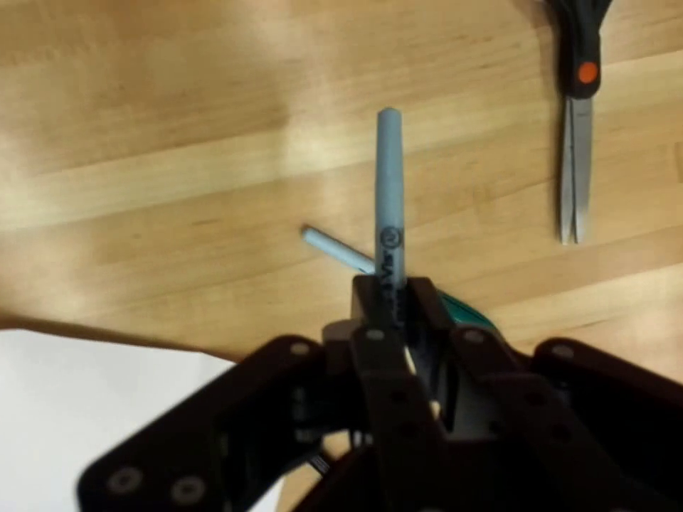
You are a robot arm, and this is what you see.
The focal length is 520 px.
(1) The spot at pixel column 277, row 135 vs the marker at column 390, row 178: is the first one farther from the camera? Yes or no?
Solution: Yes.
